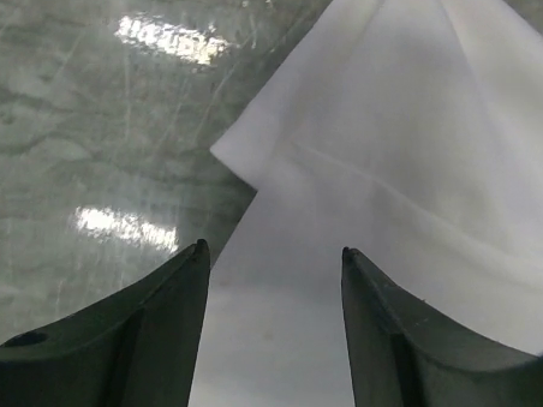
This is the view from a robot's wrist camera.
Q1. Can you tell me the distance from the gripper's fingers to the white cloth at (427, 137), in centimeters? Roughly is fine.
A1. 8 cm

